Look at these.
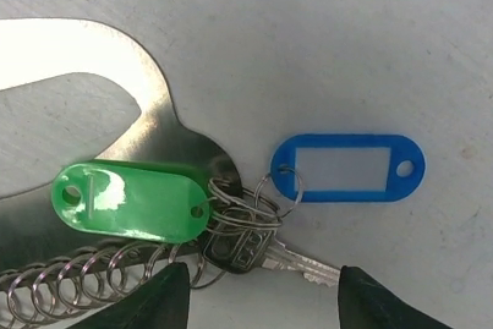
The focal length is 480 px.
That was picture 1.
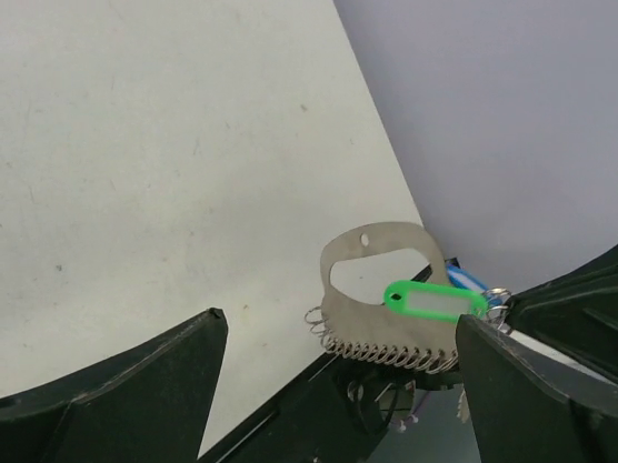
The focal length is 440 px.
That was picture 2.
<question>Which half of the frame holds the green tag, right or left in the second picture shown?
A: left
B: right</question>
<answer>B</answer>
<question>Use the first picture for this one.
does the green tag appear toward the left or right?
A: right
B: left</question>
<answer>B</answer>
